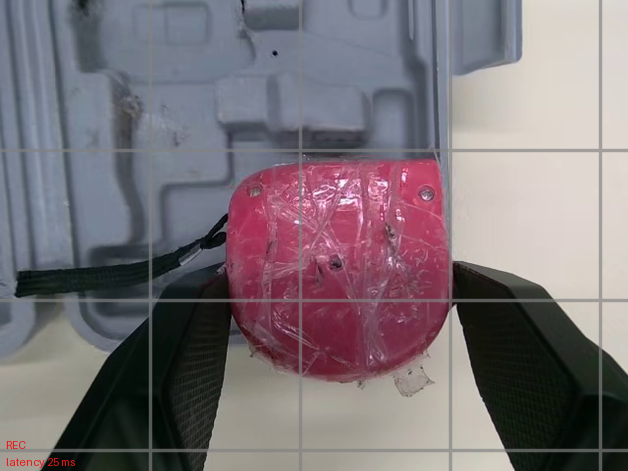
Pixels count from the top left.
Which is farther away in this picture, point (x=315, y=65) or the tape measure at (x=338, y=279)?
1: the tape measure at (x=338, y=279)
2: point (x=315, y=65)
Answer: 2
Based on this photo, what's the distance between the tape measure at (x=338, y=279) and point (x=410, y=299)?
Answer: 1.8 centimeters
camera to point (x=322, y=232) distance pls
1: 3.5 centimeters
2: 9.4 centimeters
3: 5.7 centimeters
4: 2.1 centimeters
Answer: 2
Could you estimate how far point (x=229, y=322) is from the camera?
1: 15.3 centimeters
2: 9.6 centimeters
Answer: 2
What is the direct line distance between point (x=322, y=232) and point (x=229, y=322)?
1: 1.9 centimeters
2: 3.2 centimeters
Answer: 2
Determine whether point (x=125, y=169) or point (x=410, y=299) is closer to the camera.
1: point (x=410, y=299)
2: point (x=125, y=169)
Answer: 1
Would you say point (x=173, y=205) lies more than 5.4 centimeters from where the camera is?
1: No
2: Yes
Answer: 2
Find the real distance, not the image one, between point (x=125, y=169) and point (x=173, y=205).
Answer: 1.8 centimeters
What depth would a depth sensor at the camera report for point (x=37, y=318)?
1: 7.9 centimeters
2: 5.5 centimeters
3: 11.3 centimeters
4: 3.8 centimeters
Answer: 3
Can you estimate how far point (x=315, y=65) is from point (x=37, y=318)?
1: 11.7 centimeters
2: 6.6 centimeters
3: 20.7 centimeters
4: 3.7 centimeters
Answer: 1
